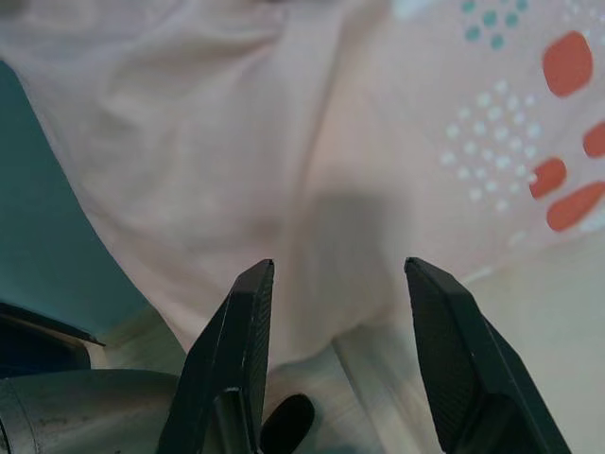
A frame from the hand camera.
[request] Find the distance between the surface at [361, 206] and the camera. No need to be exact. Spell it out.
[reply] nineteen centimetres
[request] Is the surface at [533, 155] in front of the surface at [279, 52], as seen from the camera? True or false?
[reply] false
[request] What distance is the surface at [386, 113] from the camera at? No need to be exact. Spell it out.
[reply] eighteen centimetres
